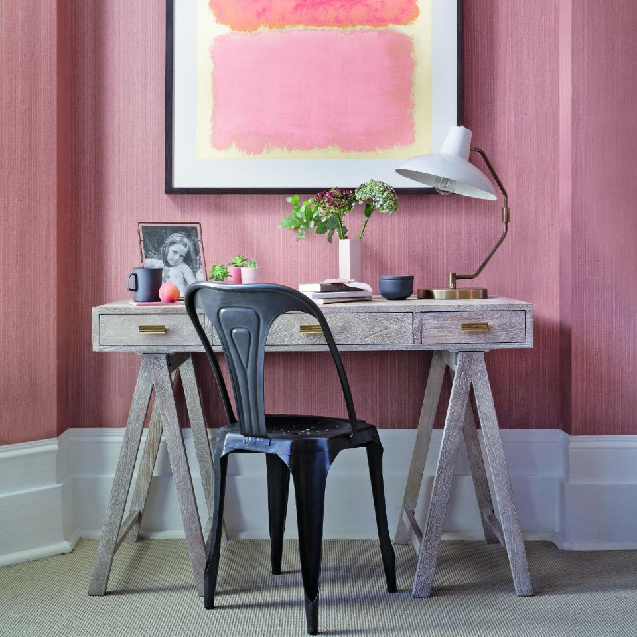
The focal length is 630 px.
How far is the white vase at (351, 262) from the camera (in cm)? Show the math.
Endpoints: (349, 238), (350, 280)
Physical size ≈ 14.1 cm
Size in the image = √((350 - 349)² + (280 - 238)²) = 42 px
Distance = focal length · physical size / size in the image = 630 · 14.1 / 42 = 211.5 cm
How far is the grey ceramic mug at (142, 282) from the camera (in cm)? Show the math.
Endpoints: (126, 282), (162, 282)
Physical size ≈ 10.9 cm
Size in the image = 162 - 126 = 36 px
Distance = focal length · physical size / size in the image = 630 · 10.9 / 36 = 190.8 cm
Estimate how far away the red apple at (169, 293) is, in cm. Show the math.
Endpoints: (158, 292), (180, 292)
Physical size ≈ 6.5 cm
Size in the image = 180 - 158 = 22 px
Distance = focal length · physical size / size in the image = 630 · 6.5 / 22 = 186.1 cm
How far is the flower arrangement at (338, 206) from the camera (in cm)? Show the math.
Endpoints: (279, 226), (398, 202)
Physical size ≈ 40.3 cm
Size in the image = √((398 - 279)² + (226 - 202)²) = 121 px
Distance = focal length · physical size / size in the image = 630 · 40.3 / 121 = 209.8 cm
